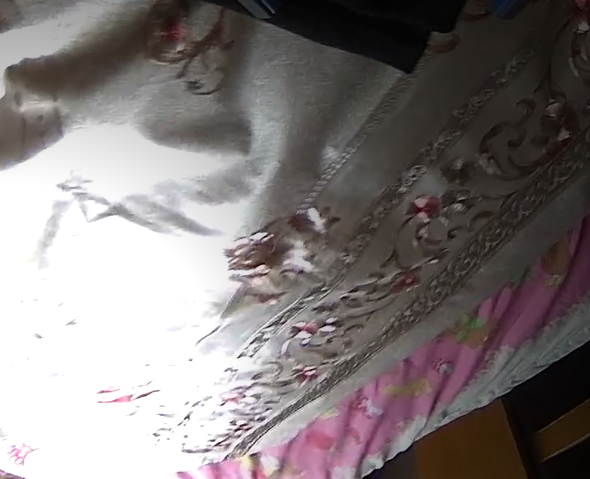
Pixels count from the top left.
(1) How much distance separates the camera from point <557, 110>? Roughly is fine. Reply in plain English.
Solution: Point <557, 110> has a depth from the camera of 316 mm.
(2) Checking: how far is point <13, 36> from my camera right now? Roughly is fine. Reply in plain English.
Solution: In this image, the depth of point <13, 36> is roughly 255 mm.
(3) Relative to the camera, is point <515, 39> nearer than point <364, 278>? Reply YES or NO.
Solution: YES
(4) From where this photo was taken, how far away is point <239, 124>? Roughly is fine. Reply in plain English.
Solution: The scene depth at point <239, 124> is 304 mm.
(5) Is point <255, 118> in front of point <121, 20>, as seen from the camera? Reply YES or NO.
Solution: NO
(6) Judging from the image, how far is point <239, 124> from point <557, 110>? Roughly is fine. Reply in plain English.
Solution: The distance of point <239, 124> from point <557, 110> is about 203 mm.
